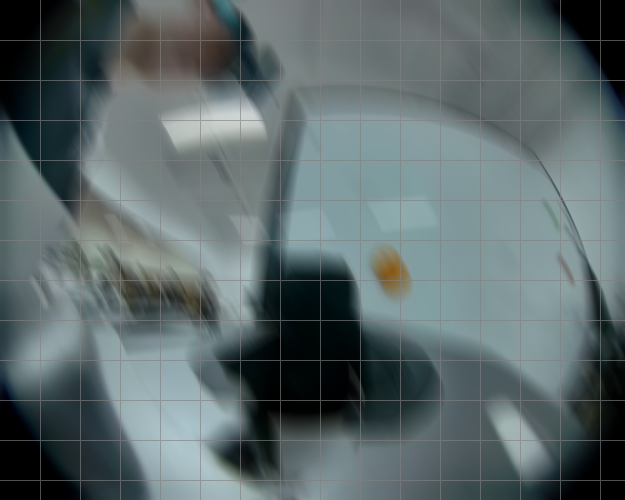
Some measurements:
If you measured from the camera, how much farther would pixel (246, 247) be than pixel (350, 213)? Depth-wise, pixel (246, 247) exceeds pixel (350, 213) by 418.9 centimetres.
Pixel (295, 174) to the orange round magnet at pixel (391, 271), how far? The actual distance between pixel (295, 174) and the orange round magnet at pixel (391, 271) is close to 17.1 centimetres.
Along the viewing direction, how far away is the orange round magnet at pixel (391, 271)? The distance from the camera to the orange round magnet at pixel (391, 271) is 13.2 centimetres.
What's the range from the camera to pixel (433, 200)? The distance from the camera to pixel (433, 200) is 16.0 centimetres.
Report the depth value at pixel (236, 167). The camera is separated from pixel (236, 167) by 236.8 centimetres.
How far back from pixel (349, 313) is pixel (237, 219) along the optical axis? From the camera, pixel (237, 219) is more distant than pixel (349, 313) by 373.3 centimetres.
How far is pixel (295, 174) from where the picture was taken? In camera coordinates, pixel (295, 174) has a depth of 19.1 centimetres.
